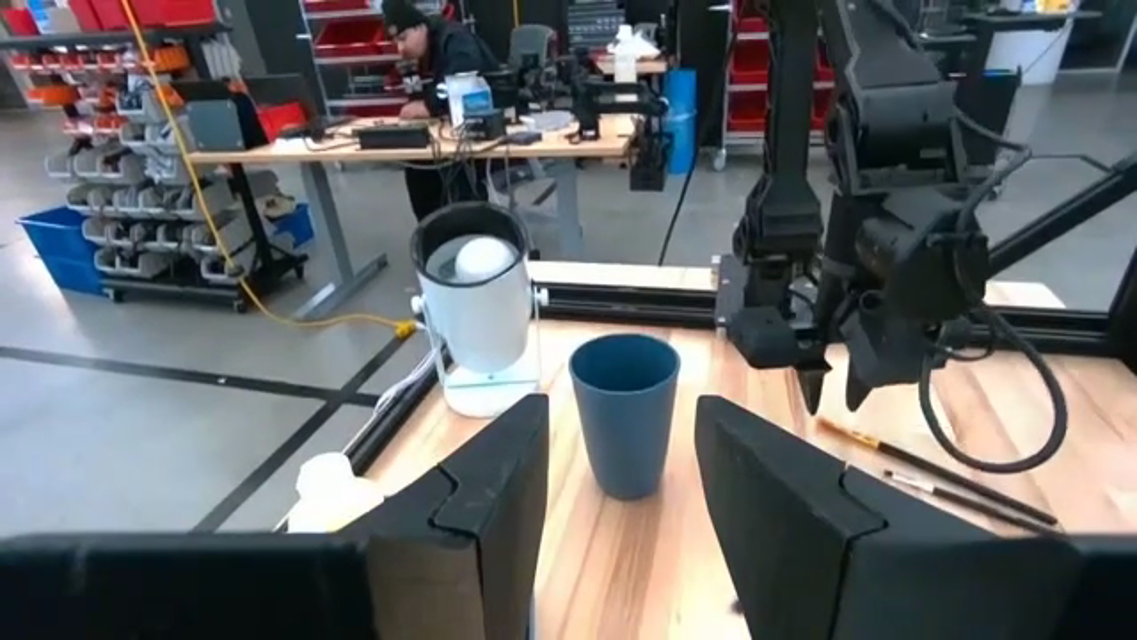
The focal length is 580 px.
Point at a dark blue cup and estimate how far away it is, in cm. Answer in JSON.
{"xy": [626, 365], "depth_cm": 48.1}
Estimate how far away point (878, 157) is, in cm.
39.6
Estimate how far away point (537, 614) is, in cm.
39.6
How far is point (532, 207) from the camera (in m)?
3.328
